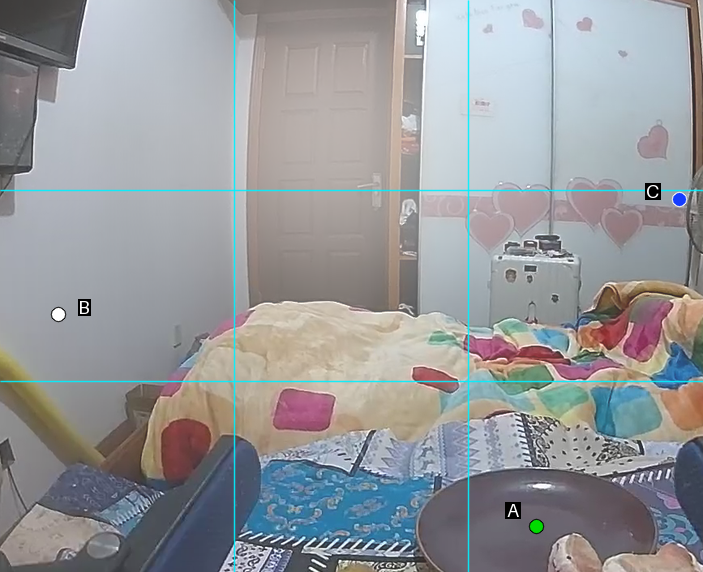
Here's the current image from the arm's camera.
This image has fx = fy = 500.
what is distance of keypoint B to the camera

1.37 m

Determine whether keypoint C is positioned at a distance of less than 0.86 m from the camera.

No

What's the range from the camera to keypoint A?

0.36 m

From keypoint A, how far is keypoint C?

2.29 m

